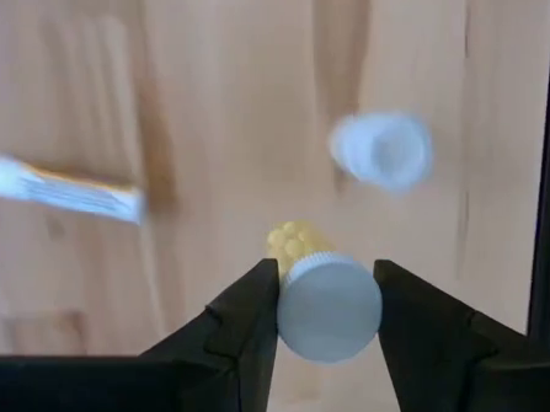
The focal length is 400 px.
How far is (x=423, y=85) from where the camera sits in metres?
0.215

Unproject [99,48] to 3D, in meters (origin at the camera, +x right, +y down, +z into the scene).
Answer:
(-0.087, -0.078, 0.202)

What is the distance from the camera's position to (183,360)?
5.7cm

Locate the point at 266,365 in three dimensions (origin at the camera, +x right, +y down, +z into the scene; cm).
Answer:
(-0.2, 3.4, 8.4)

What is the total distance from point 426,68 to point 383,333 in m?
0.169

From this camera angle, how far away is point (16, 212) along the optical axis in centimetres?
21.9

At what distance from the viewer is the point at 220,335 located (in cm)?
6.5

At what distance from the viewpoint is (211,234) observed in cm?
22.9

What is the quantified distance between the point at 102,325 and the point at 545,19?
30.5cm

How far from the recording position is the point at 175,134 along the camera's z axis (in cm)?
21.4

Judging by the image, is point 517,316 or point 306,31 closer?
point 306,31

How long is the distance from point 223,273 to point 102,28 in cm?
14.2

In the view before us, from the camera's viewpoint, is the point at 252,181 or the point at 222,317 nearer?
the point at 222,317

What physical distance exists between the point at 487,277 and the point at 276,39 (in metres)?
0.194

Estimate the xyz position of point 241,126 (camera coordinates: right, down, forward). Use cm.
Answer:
(-1.7, -4.3, 21.5)

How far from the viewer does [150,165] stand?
0.712 feet

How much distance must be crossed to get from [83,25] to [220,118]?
0.079 metres

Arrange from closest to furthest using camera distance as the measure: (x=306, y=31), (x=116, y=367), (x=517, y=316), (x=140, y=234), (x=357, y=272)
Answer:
1. (x=116, y=367)
2. (x=357, y=272)
3. (x=306, y=31)
4. (x=140, y=234)
5. (x=517, y=316)

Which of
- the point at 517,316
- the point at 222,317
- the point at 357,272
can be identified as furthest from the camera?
the point at 517,316

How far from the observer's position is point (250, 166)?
221 millimetres

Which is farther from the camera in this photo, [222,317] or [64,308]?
[64,308]

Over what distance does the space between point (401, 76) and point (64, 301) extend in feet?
0.747

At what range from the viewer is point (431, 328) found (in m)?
0.069
